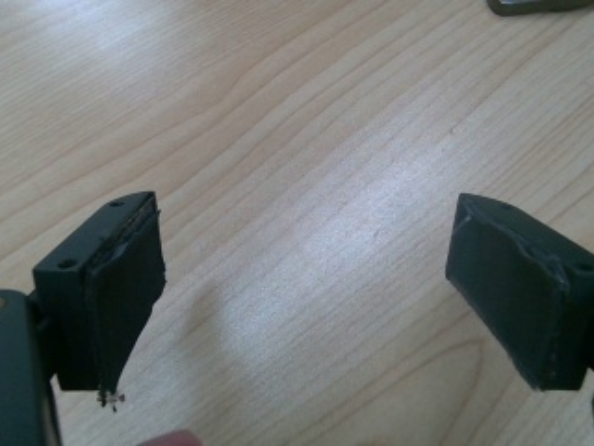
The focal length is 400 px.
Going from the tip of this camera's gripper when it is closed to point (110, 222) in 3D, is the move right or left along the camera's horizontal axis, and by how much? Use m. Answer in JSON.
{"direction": "left", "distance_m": 0.044}

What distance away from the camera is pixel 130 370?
0.370 feet

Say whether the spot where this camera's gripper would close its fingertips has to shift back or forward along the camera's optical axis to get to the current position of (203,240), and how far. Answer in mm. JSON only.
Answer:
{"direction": "forward", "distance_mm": 18}

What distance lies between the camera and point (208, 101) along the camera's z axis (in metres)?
0.156

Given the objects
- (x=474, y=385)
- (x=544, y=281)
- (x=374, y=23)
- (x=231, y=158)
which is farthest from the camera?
(x=374, y=23)

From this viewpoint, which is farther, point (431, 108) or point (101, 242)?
point (431, 108)

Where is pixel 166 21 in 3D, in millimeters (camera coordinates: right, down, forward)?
(-59, -91, 178)

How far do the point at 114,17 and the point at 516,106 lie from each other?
0.175 meters

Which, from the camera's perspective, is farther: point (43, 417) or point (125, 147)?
point (125, 147)

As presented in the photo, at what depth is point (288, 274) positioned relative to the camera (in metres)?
0.124

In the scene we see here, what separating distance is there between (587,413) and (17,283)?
168 mm

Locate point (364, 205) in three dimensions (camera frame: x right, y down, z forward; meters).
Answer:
(0.022, -0.006, 0.134)

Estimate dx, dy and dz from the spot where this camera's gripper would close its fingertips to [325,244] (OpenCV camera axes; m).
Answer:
(0.004, 0.005, 0.017)

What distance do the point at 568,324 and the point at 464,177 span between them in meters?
0.075

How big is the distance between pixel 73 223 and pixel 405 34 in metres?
0.149

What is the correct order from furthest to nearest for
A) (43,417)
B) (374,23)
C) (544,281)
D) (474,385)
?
(374,23)
(474,385)
(544,281)
(43,417)

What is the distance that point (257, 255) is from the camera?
127 millimetres

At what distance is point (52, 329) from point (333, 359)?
7.2 centimetres

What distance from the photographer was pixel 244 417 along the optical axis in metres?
0.107

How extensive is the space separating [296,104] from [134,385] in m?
0.110

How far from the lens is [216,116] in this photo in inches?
6.02

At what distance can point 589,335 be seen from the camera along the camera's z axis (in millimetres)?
71

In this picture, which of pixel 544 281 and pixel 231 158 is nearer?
pixel 544 281

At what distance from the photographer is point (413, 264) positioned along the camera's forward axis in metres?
0.124

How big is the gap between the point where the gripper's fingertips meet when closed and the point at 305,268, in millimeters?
18

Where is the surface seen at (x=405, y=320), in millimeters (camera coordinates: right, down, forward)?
(31, 28, 117)

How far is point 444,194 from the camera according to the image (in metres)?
0.135
